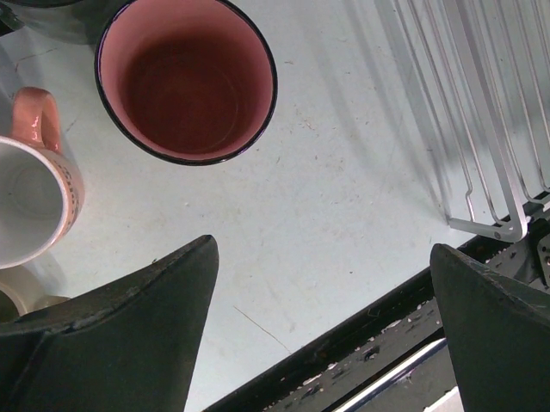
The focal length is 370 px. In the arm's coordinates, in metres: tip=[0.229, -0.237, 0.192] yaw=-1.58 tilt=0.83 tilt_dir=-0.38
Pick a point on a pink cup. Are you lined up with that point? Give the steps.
Pink cup: at (186, 69)
Going straight down, the gripper lands at: (247, 205)
Offset right in the image ≈ -0.045 m
Offset up in the image ≈ 0.109 m
Image right, in the arm's axes = (cos(yaw), sin(yaw)) = (cos(-1.58), sin(-1.58)) = (-0.009, -1.000)
Image up, in the arm's axes = (-sin(yaw), cos(yaw)) = (1.000, -0.009)
Move = offset right × image right + offset up × image up = -0.045 × (-0.009, -1.000) + 0.109 × (1.000, -0.009) = (0.109, 0.044) m
Target = tip + move = (0.229, -0.237) + (0.109, 0.044) = (0.338, -0.193) m
Distance to move = √(0.109² + 0.044²) = 0.118 m
Lined up (within 0.02 m)? 0.118 ≥ 0.02, so no
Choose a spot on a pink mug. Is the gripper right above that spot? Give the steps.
Pink mug: at (21, 187)
Going straight down, the gripper lands at: (247, 205)
Offset right in the image ≈ -0.156 m
Offset up in the image ≈ 0.022 m
Image right, in the arm's axes = (cos(yaw), sin(yaw)) = (cos(-1.58), sin(-1.58)) = (-0.009, -1.000)
Image up, in the arm's axes = (-sin(yaw), cos(yaw)) = (1.000, -0.009)
Move = offset right × image right + offset up × image up = -0.156 × (-0.009, -1.000) + 0.022 × (1.000, -0.009) = (0.023, 0.156) m
Target = tip + move = (0.229, -0.237) + (0.023, 0.156) = (0.252, -0.081) m
Distance to move = √(0.023² + 0.156²) = 0.158 m
Lined up (within 0.02 m)? 0.158 ≥ 0.02, so no
